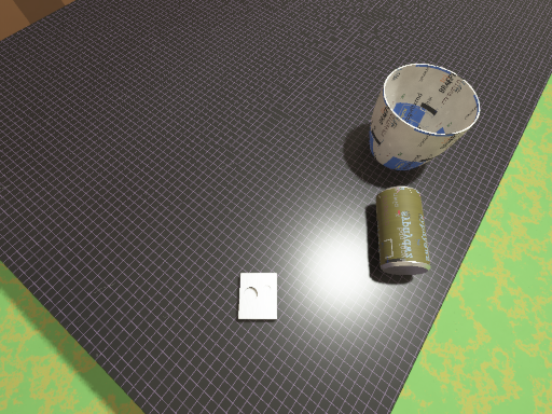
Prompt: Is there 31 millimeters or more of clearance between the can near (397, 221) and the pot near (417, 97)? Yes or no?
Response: yes

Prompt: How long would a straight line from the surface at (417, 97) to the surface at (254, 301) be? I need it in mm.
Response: 445 millimeters

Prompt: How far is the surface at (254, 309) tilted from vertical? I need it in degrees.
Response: 90 degrees

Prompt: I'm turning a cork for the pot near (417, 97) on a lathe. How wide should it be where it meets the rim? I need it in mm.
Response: 138 millimeters

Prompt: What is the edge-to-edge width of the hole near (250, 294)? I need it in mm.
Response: 20 millimeters

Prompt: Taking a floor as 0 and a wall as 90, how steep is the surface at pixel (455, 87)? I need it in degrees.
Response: 89 degrees

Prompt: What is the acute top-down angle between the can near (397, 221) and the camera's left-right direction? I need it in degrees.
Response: 85 degrees

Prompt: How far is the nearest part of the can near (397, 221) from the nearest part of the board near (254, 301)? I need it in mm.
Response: 151 millimeters

